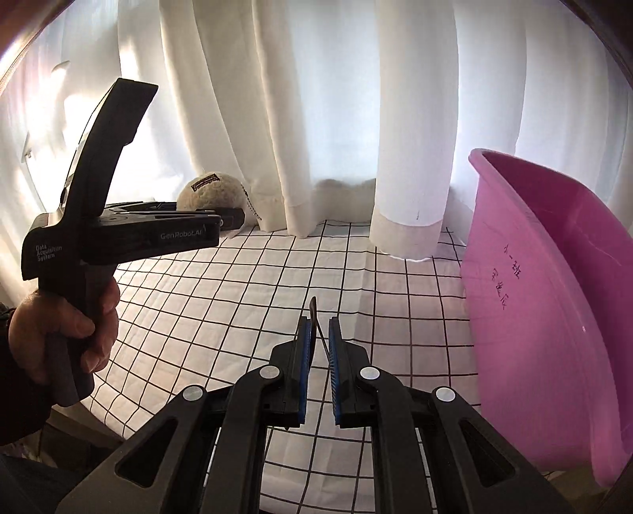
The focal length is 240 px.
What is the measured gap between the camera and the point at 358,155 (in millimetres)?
360

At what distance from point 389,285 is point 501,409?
22.9 cm

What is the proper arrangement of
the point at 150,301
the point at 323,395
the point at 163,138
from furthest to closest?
the point at 150,301 → the point at 163,138 → the point at 323,395

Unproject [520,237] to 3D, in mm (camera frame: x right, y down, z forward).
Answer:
(158, -24, 139)

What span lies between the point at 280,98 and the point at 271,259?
0.253 m

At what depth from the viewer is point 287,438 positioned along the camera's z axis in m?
0.205

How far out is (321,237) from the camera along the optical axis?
16.85 inches

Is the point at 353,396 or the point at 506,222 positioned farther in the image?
the point at 506,222

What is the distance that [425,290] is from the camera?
32.3cm

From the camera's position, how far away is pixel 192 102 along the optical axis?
267mm

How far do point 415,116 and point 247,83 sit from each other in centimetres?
23.8

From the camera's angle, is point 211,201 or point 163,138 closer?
point 211,201

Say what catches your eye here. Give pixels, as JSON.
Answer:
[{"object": "pink tub", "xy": [554, 316]}]

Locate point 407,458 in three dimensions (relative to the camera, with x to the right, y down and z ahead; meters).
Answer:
(0.021, 0.044, 0.041)

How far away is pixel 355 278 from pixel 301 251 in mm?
110

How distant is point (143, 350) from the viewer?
0.290 meters

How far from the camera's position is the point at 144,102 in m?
0.083

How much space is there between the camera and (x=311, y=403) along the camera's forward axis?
0.758 feet
